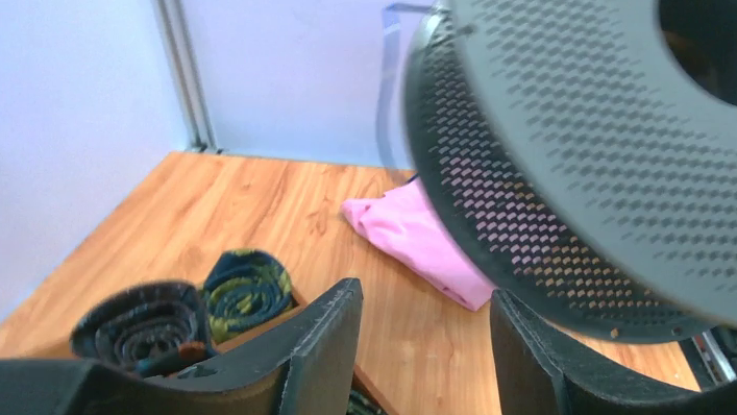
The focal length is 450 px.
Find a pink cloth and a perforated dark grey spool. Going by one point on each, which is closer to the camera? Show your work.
Pink cloth: at (392, 220), depth: about 57.3 cm
Perforated dark grey spool: at (515, 241), depth: about 17.0 cm
Depths: 17.0 < 57.3
Closer: perforated dark grey spool
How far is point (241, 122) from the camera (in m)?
0.784
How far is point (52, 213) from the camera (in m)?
0.503
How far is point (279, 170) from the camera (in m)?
0.707
